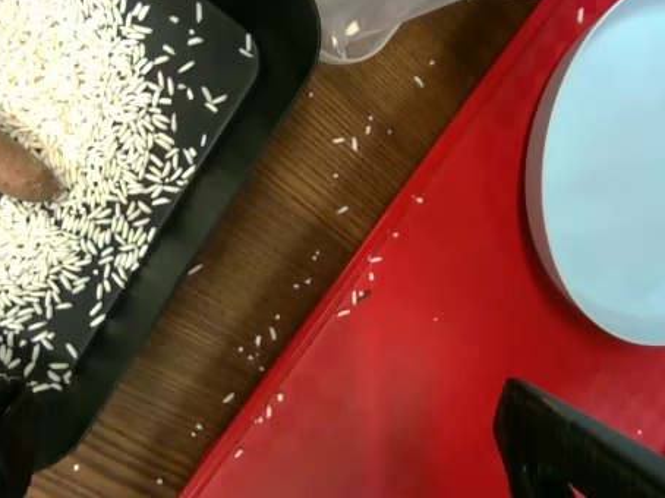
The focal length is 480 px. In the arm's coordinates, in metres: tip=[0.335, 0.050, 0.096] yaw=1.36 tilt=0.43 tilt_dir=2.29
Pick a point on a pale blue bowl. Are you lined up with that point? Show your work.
Pale blue bowl: at (634, 139)
Going straight down, the gripper lands at: (197, 288)
Error right in the image ≈ 0.228 m
Error up in the image ≈ 0.068 m
Image right, in the arm's axes = (cos(yaw), sin(yaw)) = (cos(1.36), sin(1.36)) = (0.209, 0.978)
Image up, in the arm's axes = (-sin(yaw), cos(yaw)) = (-0.978, 0.209)
Move = error right × image right + error up × image up = 0.228 × (0.209, 0.978) + 0.068 × (-0.978, 0.209) = (-0.019, 0.237) m
Goal = tip + move = (0.335, 0.050) + (-0.019, 0.237) = (0.316, 0.287) m
Distance to move = √((-0.019)² + 0.237²) = 0.238 m
Lined up (within 0.02 m)? 0.238 ≥ 0.02, so no
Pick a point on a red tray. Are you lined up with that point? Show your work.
Red tray: at (390, 372)
Going straight down, the gripper lands at: (197, 288)
Error right in the image ≈ 0.091 m
Error up in the image ≈ -0.046 m
Image right, in the arm's axes = (cos(yaw), sin(yaw)) = (cos(1.36), sin(1.36)) = (0.209, 0.978)
Image up, in the arm's axes = (-sin(yaw), cos(yaw)) = (-0.978, 0.209)
Move = error right × image right + error up × image up = 0.091 × (0.209, 0.978) + (-0.046) × (-0.978, 0.209) = (0.064, 0.079) m
Goal = tip + move = (0.335, 0.050) + (0.064, 0.079) = (0.399, 0.129) m
Distance to move = √(0.064² + 0.079²) = 0.102 m
Lined up (within 0.02 m)? 0.102 ≥ 0.02, so no
